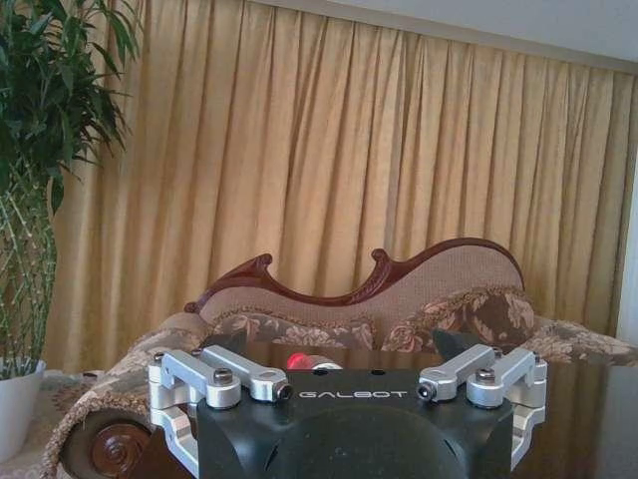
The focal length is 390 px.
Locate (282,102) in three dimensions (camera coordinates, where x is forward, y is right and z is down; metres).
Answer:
(2.358, -0.225, -0.857)

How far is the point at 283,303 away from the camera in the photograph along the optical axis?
182.4cm

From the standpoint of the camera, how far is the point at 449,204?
2595 millimetres

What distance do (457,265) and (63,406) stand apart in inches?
82.94

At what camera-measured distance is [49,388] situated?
215.5 cm

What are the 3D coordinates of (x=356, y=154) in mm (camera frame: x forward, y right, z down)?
(2447, 225, -564)

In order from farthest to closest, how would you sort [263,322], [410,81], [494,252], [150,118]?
[410,81]
[150,118]
[494,252]
[263,322]

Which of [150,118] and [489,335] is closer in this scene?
[489,335]

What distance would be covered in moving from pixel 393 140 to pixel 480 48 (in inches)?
35.20

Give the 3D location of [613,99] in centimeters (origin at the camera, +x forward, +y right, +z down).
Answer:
(272.6, 205.3, -101.8)

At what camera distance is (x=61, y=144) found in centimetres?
158.2

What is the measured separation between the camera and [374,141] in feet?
8.065

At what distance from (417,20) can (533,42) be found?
0.762 meters

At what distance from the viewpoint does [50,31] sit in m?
1.665

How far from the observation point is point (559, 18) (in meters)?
2.058

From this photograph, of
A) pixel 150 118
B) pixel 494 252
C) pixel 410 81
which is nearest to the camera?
pixel 494 252

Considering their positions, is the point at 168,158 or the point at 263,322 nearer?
the point at 263,322

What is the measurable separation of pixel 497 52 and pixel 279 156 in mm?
1629

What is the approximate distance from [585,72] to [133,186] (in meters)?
3.082

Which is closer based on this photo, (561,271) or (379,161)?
(379,161)

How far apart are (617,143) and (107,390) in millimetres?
3339

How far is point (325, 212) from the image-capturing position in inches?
95.71

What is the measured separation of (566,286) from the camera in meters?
2.747
